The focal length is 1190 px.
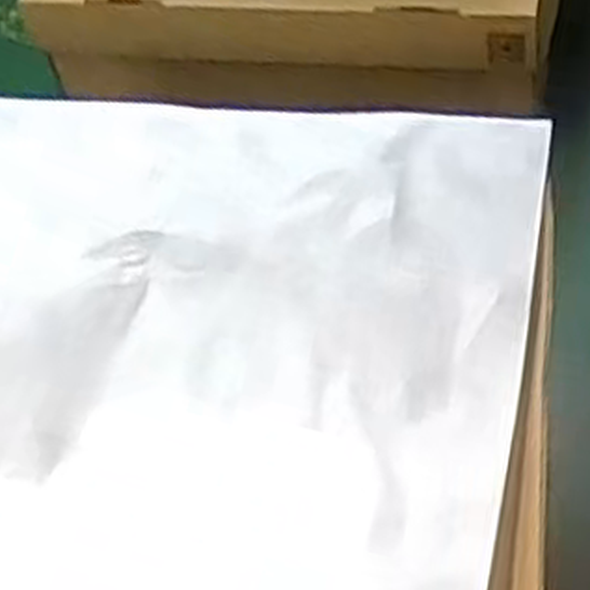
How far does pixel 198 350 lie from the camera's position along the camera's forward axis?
1.612ft

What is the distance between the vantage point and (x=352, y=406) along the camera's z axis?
0.478m

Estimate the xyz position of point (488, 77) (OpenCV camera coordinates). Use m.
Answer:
(0.115, -0.129, 0.697)

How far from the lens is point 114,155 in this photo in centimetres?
53.5

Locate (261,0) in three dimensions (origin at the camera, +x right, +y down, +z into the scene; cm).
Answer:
(-2.0, -17.3, 69.3)

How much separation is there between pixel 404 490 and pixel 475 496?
2.7 centimetres

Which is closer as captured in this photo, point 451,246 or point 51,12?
point 451,246

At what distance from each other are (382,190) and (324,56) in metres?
0.223

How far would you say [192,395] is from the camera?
1.590 feet

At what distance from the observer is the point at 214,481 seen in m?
0.469

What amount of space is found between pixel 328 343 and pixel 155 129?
0.131 metres

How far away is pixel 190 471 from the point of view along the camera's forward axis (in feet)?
1.548

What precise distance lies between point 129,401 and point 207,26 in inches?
11.71

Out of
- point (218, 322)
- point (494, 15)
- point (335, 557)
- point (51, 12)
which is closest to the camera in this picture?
point (335, 557)

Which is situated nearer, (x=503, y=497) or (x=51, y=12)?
(x=503, y=497)

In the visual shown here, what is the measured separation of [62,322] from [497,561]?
0.198 metres

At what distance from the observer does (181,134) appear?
1.754 feet

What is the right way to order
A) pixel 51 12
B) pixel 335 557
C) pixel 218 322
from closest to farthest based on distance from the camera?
pixel 335 557
pixel 218 322
pixel 51 12

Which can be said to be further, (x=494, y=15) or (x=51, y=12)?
(x=51, y=12)

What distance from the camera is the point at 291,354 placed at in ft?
1.604

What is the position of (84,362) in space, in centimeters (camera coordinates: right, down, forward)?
(-8.5, 2.6, 49.9)

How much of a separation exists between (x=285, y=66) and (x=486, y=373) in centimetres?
30.9

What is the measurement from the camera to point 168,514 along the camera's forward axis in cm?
46.5
